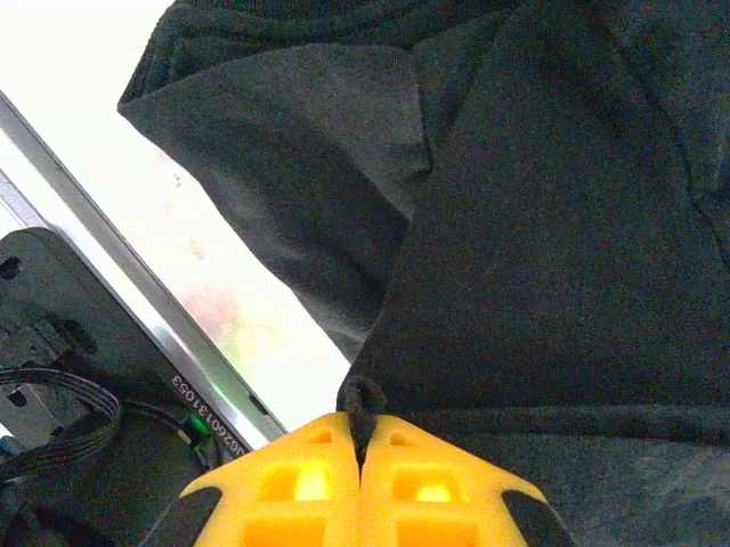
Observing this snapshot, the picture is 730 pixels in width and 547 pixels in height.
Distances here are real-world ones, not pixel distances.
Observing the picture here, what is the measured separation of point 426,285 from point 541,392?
0.056 meters

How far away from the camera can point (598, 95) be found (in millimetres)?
140

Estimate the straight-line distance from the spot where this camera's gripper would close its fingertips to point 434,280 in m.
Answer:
0.067

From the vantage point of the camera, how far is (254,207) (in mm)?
149

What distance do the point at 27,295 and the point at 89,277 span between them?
0.026 metres

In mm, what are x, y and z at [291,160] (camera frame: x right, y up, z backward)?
(-22, 39, -148)

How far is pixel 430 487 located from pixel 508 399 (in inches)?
3.49

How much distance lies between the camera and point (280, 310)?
0.177 meters

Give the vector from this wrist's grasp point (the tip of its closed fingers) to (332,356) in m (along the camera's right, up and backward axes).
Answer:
(-0.011, 0.002, -0.088)

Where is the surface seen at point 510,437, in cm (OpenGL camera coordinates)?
(5.0, -5.2, -14.7)

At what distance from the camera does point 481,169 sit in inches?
5.65

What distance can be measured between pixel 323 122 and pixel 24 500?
5.21 inches

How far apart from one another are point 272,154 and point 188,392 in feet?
0.335

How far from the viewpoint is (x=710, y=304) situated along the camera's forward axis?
0.154 metres

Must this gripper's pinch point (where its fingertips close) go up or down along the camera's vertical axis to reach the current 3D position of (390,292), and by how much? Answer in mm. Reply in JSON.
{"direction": "up", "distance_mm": 29}

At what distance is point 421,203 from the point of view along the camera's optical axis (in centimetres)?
14.6

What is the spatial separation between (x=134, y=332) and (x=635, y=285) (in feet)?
0.604

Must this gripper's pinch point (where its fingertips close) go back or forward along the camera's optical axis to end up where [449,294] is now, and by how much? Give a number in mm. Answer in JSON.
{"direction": "forward", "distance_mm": 53}

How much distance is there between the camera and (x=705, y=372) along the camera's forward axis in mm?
157

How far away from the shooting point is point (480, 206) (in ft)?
0.479

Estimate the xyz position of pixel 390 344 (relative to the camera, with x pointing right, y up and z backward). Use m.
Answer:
(0.010, -0.021, -0.142)

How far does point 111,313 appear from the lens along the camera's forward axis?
6.74 inches

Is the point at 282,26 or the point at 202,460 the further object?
the point at 202,460

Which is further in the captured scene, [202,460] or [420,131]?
[202,460]

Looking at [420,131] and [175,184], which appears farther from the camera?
[175,184]
